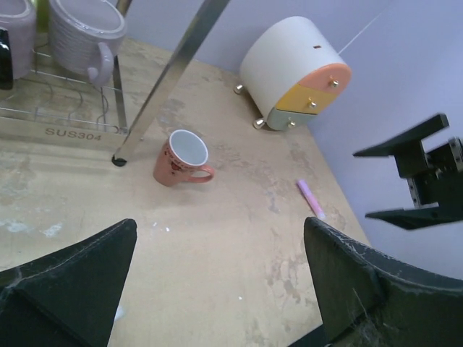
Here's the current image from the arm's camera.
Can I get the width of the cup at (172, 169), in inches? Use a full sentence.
To fit around the cup at (172, 169), the fingers should spread 3.2 inches.
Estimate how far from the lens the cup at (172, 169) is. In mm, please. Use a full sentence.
Seen from the camera, the cup at (172, 169) lies at a depth of 440 millimeters.
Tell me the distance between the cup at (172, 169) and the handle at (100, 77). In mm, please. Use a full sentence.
The handle at (100, 77) lies at a distance from the cup at (172, 169) of about 170 millimeters.
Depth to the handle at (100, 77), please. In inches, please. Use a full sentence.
Seen from the camera, the handle at (100, 77) lies at a depth of 16.1 inches.
